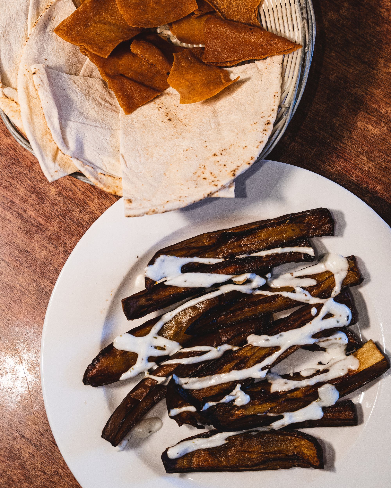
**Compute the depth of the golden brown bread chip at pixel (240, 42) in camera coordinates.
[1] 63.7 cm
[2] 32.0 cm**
2

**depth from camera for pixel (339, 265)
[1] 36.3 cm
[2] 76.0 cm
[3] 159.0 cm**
1

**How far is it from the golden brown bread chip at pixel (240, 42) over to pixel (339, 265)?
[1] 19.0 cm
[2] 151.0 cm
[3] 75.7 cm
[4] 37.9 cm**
1

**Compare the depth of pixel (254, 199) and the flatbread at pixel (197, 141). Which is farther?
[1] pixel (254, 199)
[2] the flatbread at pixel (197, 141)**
1

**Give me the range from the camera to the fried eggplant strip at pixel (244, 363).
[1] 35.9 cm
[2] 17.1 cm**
1

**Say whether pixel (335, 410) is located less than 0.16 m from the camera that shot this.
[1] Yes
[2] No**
2

